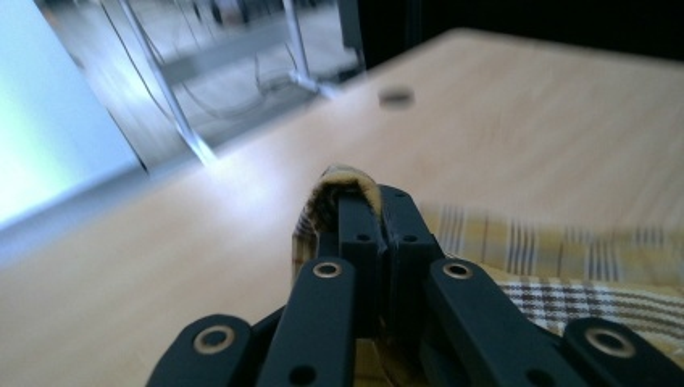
Prompt: Which object, the point at (347, 115) or the point at (63, 150), has more distance to the camera? Tell me briefly.
Response: The point at (63, 150).

Prompt: How far does the point at (544, 313) lie from the point of view of this shot (metres)? Tell me briefly.
Response: Somewhere near 0.216 metres.

Prompt: Is the distance from the camera to the point at (234, 191) greater than the distance to the point at (457, 63)? Answer yes or no.
Response: No.

Prompt: Tell me the distance from the viewpoint to the point at (97, 184). In metres, please. Answer in a sentence.
Response: The camera is 1.533 metres from the point at (97, 184).

